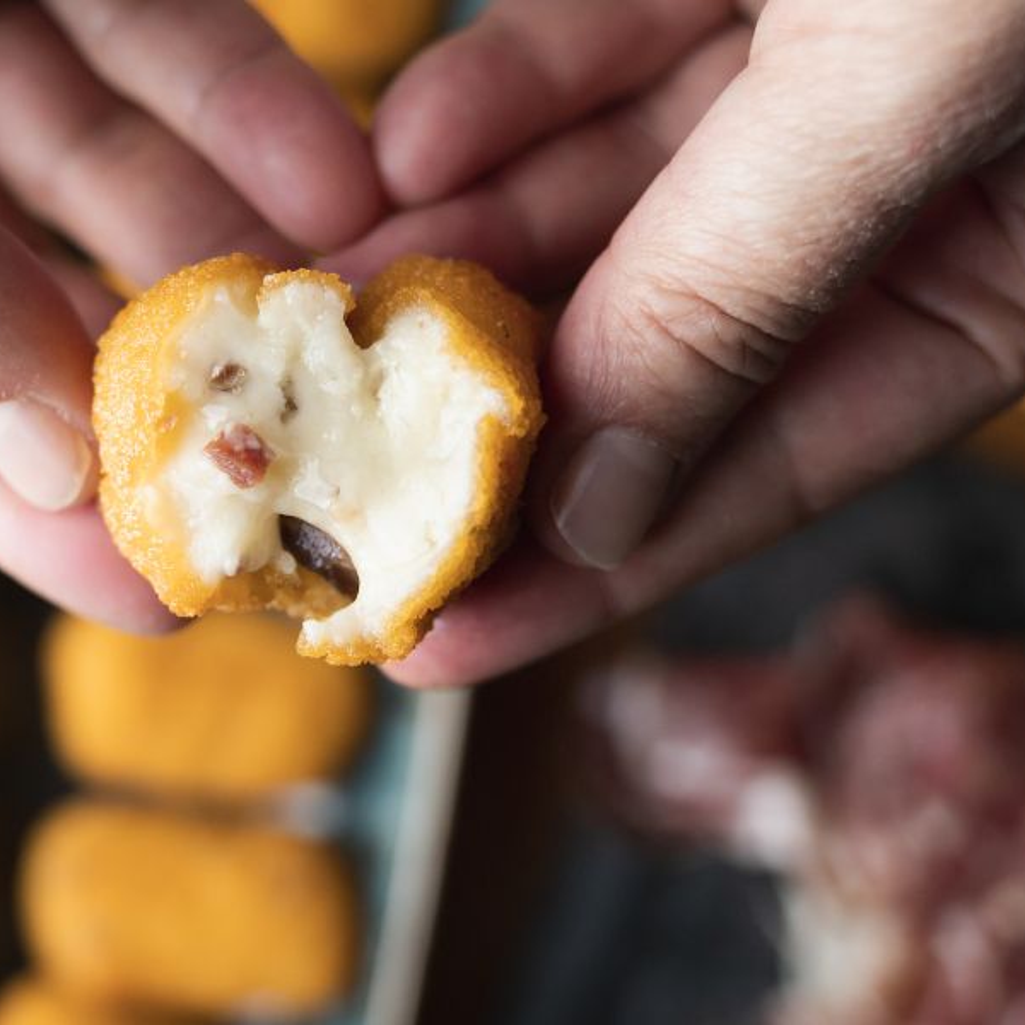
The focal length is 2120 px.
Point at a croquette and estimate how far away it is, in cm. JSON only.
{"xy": [318, 443], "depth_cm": 21.8}
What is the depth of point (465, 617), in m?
0.24
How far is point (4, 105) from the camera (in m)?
0.27
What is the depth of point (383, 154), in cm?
26.0
